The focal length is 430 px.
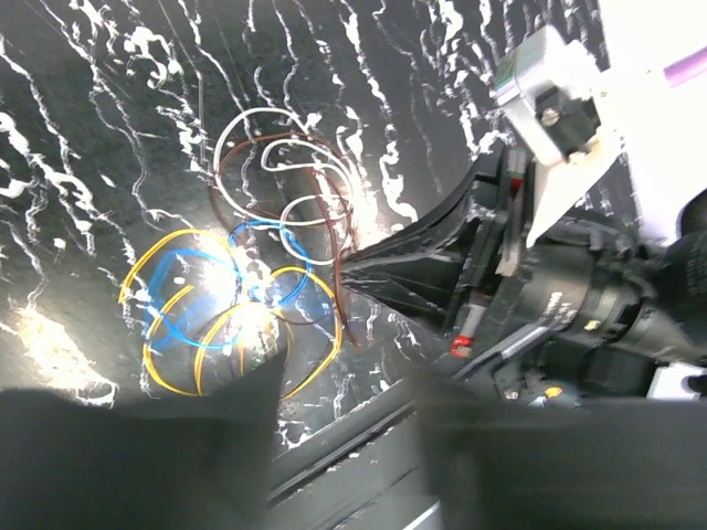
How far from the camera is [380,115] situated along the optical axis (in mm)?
438

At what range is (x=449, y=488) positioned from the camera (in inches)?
3.62

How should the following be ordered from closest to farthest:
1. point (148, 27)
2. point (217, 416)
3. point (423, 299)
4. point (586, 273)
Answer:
1. point (217, 416)
2. point (586, 273)
3. point (423, 299)
4. point (148, 27)

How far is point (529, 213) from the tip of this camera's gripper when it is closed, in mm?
95

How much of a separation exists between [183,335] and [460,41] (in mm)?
422

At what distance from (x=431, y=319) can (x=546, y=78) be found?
0.142 m

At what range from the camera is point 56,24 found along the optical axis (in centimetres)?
31.5

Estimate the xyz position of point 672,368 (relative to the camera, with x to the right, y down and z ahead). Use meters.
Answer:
(0.312, 0.098, 0.419)

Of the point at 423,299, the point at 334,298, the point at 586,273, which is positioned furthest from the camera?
the point at 334,298

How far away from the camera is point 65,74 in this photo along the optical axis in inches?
12.56

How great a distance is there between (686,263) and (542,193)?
67 mm

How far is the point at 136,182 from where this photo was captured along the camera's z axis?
13.59 inches

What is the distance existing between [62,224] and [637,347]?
15.24 inches

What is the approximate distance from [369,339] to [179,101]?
0.284 metres

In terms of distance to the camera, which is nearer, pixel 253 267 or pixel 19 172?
pixel 19 172

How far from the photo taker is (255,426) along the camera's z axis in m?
0.095

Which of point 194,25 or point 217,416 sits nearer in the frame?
point 217,416

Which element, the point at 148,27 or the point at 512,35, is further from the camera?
the point at 512,35

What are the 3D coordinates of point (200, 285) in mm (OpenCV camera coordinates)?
(-134, 14, 373)

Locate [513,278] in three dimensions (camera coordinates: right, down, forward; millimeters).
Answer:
(68, 4, 186)

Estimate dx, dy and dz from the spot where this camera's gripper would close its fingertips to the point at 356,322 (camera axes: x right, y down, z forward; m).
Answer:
(0.003, 0.036, 0.294)

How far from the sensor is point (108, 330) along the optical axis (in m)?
0.344

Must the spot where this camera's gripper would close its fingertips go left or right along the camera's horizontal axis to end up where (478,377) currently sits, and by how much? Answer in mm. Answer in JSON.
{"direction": "right", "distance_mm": 28}

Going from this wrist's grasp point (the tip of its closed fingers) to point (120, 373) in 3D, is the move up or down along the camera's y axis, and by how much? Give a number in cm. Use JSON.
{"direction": "down", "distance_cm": 6.7}

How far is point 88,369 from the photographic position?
0.340 m

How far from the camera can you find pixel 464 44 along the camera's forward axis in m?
0.479

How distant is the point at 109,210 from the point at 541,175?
0.316m
